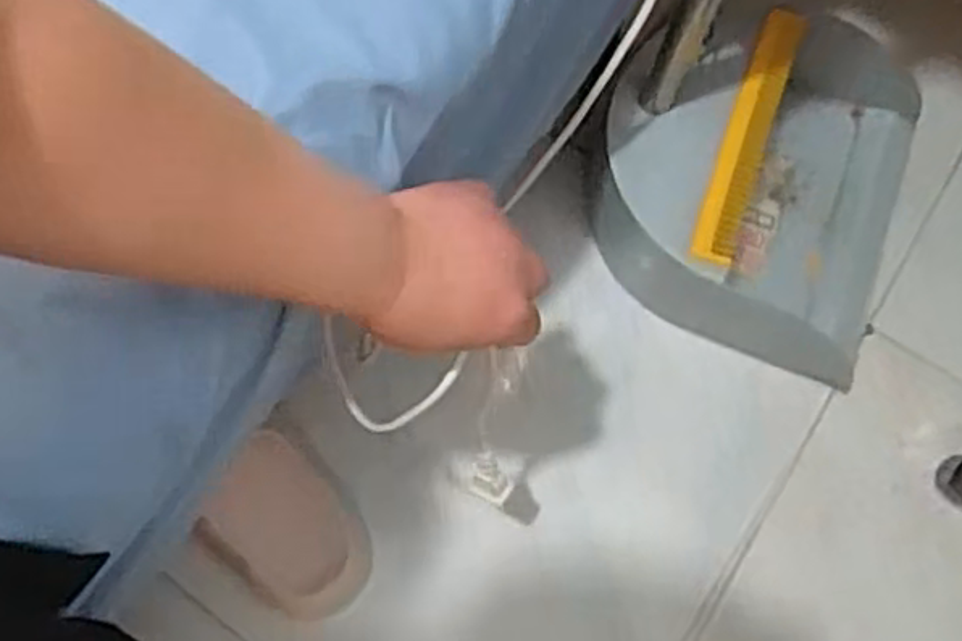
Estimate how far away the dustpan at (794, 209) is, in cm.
81.3
